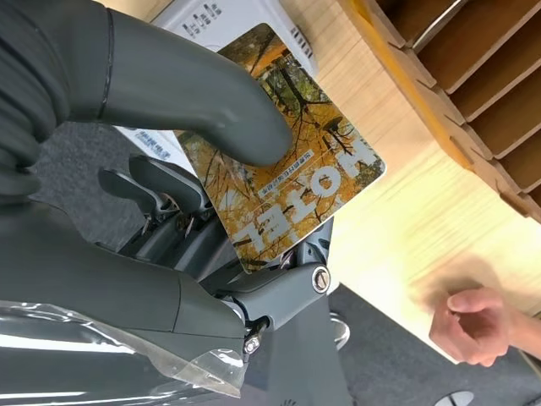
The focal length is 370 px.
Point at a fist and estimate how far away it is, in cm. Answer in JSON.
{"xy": [471, 327], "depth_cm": 41.3}
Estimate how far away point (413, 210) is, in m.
0.351
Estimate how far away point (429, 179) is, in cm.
33.4
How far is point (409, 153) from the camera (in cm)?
31.4
